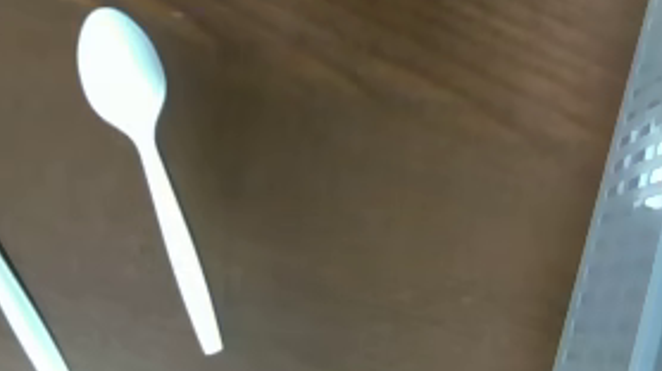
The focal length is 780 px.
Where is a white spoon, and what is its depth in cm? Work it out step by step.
Pixel: (120, 65)
Opposite edges: (97, 10), (221, 339)
Apparent size = sqrt((221 - 97)^2 + (339 - 10)^2) = 352 px
True size ≈ 16.4 cm
Depth = focal length * true size / apparent size = 780 * 16.4 / 352 = 36.3 cm
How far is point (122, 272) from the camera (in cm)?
34.6
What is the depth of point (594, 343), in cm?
33.2
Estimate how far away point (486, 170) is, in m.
0.38
